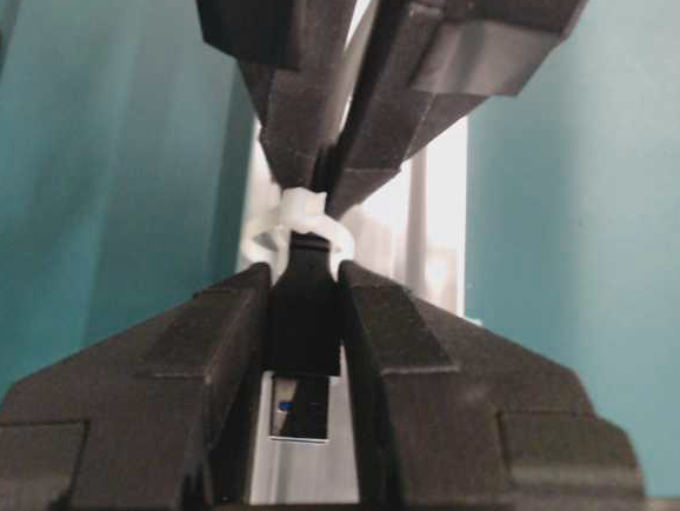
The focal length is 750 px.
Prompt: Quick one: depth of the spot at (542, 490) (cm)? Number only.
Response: 6.9

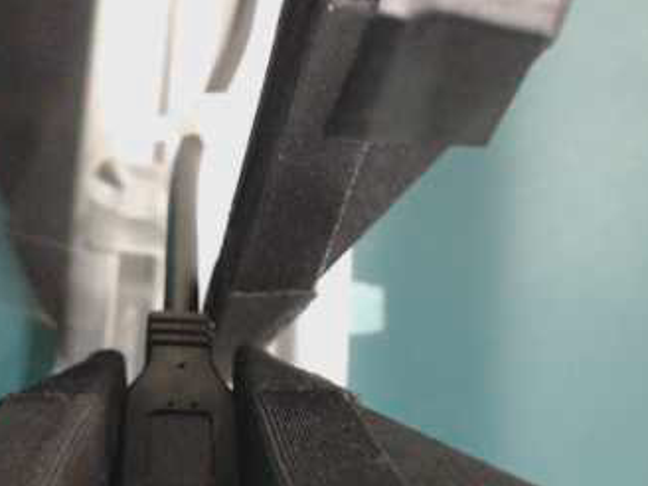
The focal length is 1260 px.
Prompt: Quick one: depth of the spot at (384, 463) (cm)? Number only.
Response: 10.2

